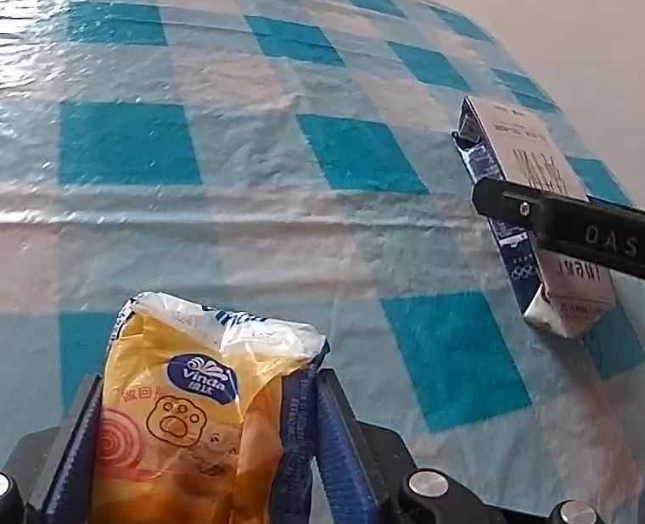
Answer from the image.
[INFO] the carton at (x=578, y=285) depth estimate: 217 mm
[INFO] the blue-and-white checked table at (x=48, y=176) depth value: 172 mm
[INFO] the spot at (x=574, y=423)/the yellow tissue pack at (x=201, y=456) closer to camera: the yellow tissue pack at (x=201, y=456)
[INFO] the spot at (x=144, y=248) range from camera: 169 mm
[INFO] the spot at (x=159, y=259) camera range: 169 mm
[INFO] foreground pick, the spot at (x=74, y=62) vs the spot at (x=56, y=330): the spot at (x=56, y=330)
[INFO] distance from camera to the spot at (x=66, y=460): 78 mm
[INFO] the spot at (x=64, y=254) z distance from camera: 155 mm
